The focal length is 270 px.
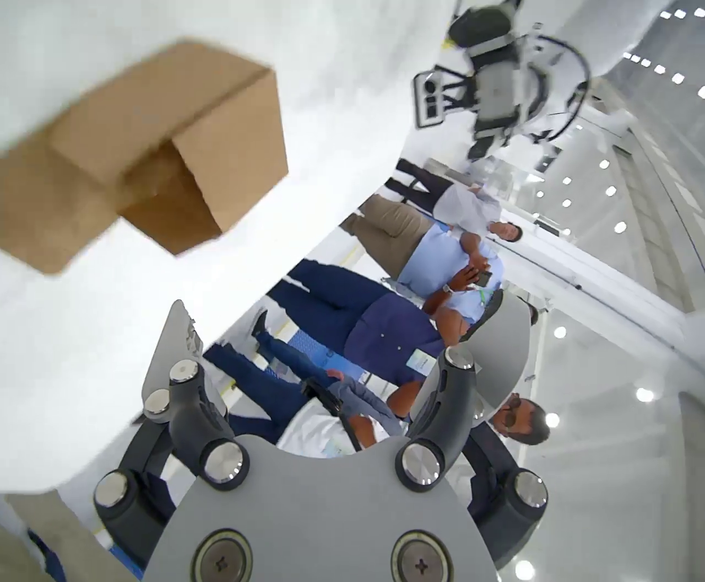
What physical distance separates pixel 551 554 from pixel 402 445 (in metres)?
4.552

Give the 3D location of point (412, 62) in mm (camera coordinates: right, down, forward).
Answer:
(143, -417, 469)

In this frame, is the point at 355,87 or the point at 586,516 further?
the point at 586,516

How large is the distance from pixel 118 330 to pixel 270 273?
24.2 cm

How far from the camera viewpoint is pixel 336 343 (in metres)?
1.312

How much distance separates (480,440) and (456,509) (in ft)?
0.109

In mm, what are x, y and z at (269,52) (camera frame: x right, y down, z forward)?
(-60, -212, 230)

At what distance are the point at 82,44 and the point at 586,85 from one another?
50.9 centimetres

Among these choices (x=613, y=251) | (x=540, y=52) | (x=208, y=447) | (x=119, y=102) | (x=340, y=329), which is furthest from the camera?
(x=613, y=251)

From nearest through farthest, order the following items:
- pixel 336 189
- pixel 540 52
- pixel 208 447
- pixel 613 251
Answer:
pixel 208 447
pixel 540 52
pixel 336 189
pixel 613 251

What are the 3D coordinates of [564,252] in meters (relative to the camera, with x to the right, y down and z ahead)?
(2.821, -0.403, 3.067)

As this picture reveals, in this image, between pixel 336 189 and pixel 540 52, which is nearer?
pixel 540 52

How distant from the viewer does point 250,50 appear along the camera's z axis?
0.215m

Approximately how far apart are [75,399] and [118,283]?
0.455 ft

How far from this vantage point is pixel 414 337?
3.882ft

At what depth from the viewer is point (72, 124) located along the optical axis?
0.135 metres

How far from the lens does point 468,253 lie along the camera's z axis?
1.320m

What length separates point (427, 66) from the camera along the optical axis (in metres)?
0.535

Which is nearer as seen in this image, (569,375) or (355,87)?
(355,87)

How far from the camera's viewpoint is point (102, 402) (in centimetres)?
29.3

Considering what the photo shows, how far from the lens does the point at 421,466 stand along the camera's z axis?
0.054 m

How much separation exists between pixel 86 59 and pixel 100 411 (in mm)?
348

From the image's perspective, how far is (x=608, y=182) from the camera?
360.5cm
